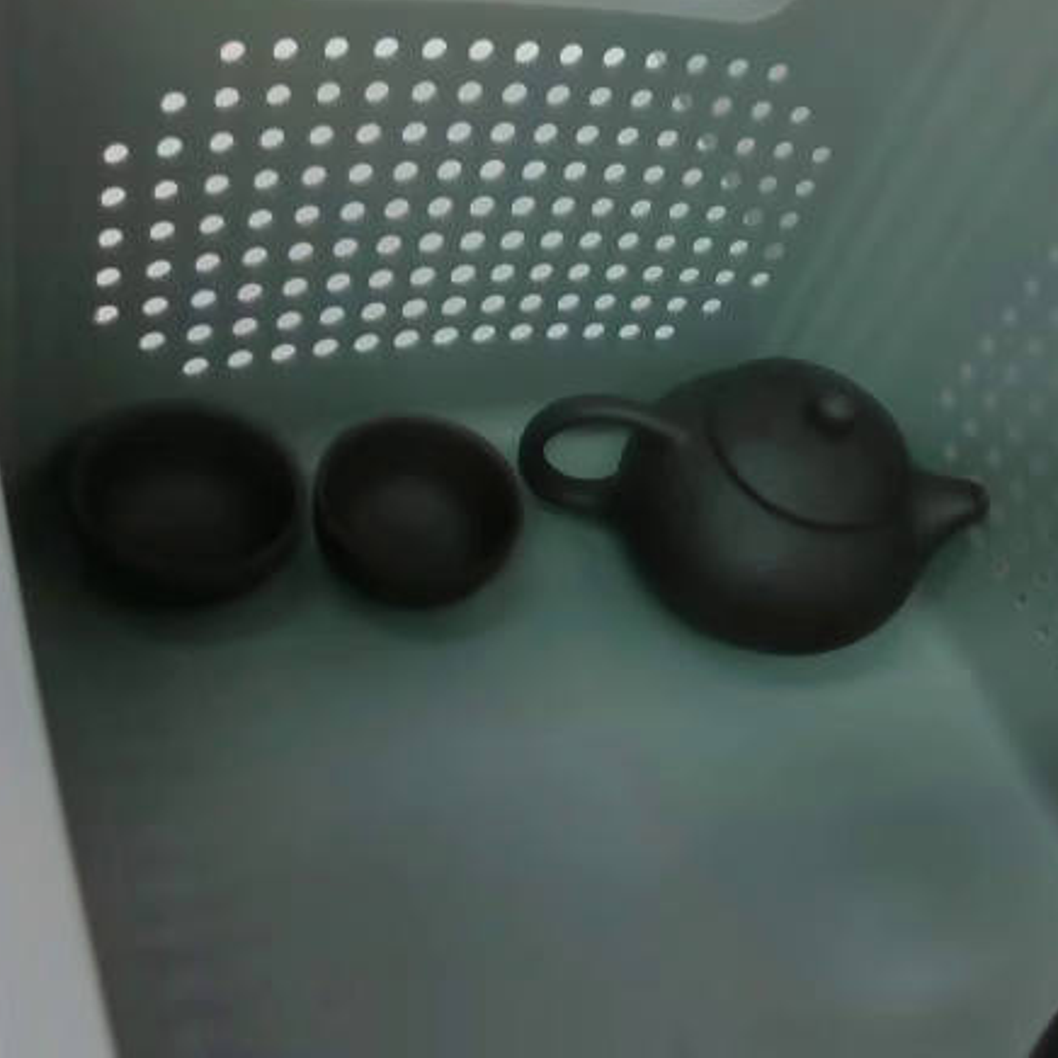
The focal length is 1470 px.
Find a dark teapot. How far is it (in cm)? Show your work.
Position in the image: (770, 505)
Opposite edges: (653, 590), (838, 375)
Apparent span = sqrt((838 - 653)**2 + (590 - 375)**2) = 284 px
Real span ~ 7.4 cm
Depth = focal length * real span / apparent span = 1470 * 7.4 / 284 = 38.3 cm
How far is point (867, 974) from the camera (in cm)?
33.5
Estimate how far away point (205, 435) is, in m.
0.340
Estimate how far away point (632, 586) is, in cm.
38.3
